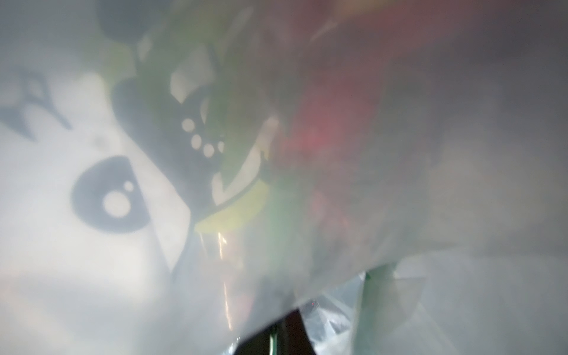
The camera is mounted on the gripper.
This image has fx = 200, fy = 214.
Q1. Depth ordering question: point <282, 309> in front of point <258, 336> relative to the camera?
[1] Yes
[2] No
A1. 2

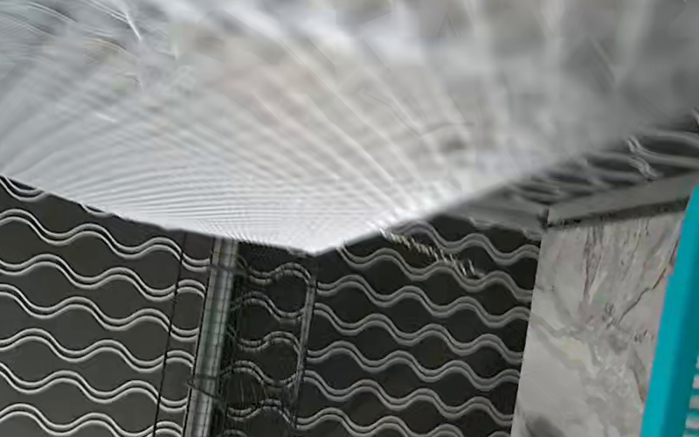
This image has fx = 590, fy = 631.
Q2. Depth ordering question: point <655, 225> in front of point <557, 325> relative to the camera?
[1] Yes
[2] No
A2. 1

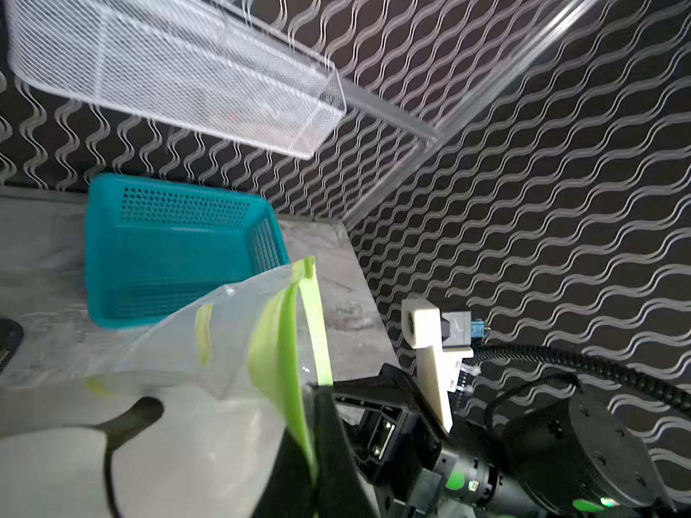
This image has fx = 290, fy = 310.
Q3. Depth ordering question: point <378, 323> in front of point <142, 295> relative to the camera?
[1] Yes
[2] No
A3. 2

